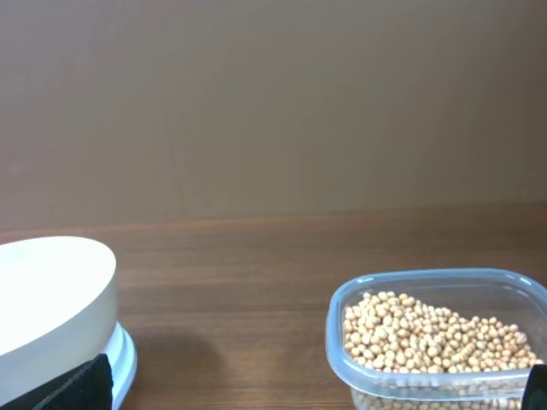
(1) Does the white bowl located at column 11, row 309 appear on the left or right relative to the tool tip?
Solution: Left
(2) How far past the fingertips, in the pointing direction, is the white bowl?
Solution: 22.8cm
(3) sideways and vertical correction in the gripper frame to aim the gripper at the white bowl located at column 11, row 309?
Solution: 26.5cm left, then 14.4cm down
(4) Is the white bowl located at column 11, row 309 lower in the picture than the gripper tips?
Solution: No
